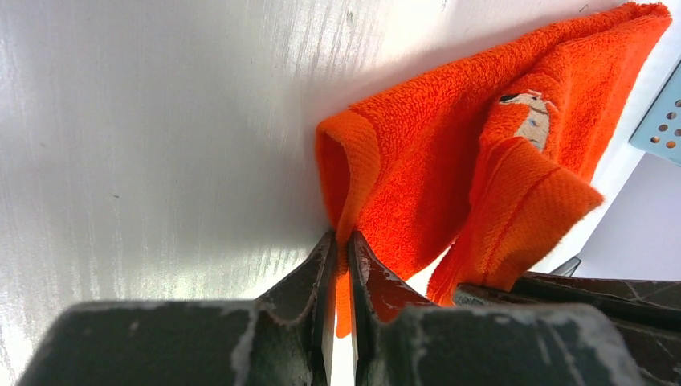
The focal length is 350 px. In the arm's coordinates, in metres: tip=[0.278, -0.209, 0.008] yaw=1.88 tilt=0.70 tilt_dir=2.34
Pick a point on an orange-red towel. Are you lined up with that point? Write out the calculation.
Orange-red towel: pixel (457, 158)
Where the gripper would land if it went straight down: (336, 233)
Offset right in the image ≈ 0.059 m
Offset up in the image ≈ 0.023 m
Image right, in the arm's axes = (cos(yaw), sin(yaw)) = (cos(1.88), sin(1.88)) = (-0.304, 0.953)
Image up, in the arm's axes = (-sin(yaw), cos(yaw)) = (-0.953, -0.304)
Move = offset right × image right + offset up × image up = 0.059 × (-0.304, 0.953) + 0.023 × (-0.953, -0.304) = (-0.040, 0.049) m
New position = tip + move = (0.278, -0.209) + (-0.040, 0.049) = (0.238, -0.160) m
Length of the move = √((-0.040)² + 0.049²) = 0.063 m
Lined up (within 0.02 m)? 0.063 ≥ 0.02, so no
